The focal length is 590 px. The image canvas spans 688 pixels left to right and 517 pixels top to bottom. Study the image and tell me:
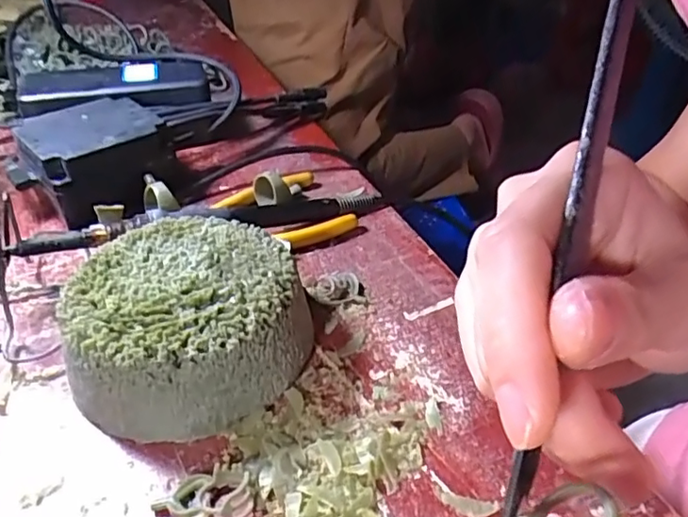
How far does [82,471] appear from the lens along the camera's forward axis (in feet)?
0.762

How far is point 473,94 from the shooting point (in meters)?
1.080

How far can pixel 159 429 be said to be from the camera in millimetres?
239

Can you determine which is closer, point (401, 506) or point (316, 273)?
point (401, 506)

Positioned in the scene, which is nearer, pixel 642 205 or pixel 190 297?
pixel 642 205

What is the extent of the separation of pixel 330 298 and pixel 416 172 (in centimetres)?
64.7

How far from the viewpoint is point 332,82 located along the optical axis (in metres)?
0.779

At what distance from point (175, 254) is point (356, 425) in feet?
0.367

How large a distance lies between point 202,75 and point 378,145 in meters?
0.450

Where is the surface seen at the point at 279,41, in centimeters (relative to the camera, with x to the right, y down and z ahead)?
(-8.4, -28.3, 77.7)

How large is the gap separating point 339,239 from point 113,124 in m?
0.165

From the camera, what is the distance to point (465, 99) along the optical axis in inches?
42.60

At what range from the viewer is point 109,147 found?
1.164 feet

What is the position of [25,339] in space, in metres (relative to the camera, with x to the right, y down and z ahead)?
(-0.158, 0.040, 0.294)

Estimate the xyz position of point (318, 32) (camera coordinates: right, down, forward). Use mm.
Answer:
(-33, -291, 766)

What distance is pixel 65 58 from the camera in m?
0.538

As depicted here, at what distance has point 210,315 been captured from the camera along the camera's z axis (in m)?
0.239

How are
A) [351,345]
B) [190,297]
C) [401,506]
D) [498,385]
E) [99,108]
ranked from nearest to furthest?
[498,385]
[401,506]
[190,297]
[351,345]
[99,108]

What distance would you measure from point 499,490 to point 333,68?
661mm

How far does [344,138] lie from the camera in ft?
2.756

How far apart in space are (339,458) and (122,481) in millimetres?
84

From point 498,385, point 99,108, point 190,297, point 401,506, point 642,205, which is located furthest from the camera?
point 99,108

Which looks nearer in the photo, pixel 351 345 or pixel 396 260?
pixel 351 345
